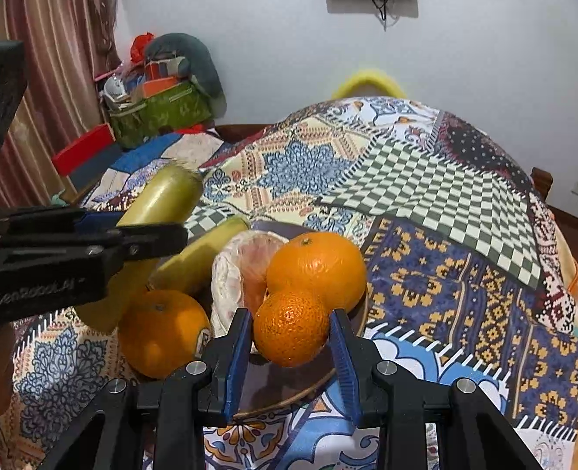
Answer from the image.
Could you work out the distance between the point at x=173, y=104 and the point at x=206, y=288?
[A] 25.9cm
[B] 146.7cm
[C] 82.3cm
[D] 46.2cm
B
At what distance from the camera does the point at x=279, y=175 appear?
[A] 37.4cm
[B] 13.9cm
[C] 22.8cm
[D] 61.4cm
A
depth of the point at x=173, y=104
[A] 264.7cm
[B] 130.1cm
B
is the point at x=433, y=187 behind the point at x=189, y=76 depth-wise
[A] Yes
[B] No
B
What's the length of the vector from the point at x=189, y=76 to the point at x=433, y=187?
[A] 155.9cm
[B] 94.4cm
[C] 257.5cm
A
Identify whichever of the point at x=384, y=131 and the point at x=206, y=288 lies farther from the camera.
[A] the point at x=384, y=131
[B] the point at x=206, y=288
A
